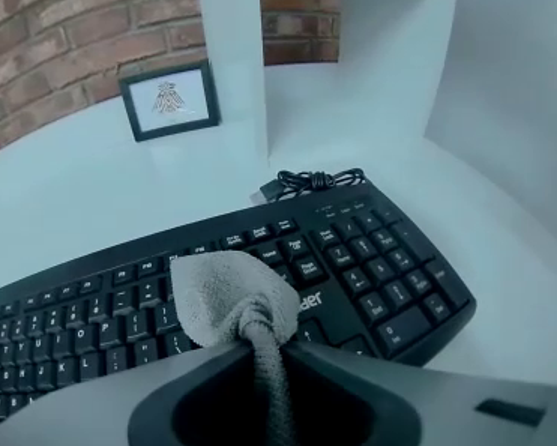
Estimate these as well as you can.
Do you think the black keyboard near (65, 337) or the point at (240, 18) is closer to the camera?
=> black keyboard near (65, 337)
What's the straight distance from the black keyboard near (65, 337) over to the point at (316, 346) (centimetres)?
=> 15.6
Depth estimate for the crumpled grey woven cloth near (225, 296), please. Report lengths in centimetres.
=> 11.4
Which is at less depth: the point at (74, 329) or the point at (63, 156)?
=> point at (74, 329)
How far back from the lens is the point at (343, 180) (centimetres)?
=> 22.1
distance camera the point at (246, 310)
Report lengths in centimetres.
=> 10.5
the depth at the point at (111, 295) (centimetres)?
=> 12.6
